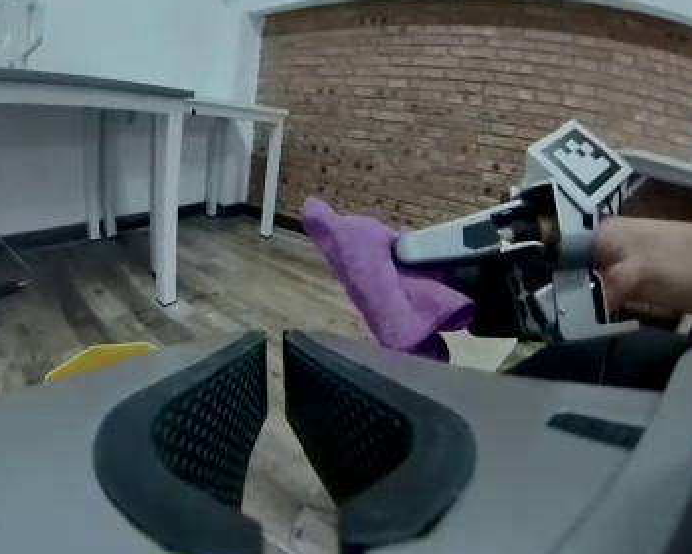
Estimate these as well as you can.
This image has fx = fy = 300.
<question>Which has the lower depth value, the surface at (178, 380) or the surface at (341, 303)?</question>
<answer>the surface at (178, 380)</answer>
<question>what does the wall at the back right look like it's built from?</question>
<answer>It looks like it's made of brick.</answer>
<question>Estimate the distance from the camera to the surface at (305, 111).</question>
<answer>158 cm</answer>
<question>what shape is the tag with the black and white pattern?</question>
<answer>The tag is square.</answer>
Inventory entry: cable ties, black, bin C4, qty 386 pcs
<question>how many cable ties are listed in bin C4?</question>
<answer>Bin C4 is listed with 386 pcs of cable ties.</answer>
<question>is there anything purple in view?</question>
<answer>Yes, there's a purple fabric item held in a gripper.</answer>
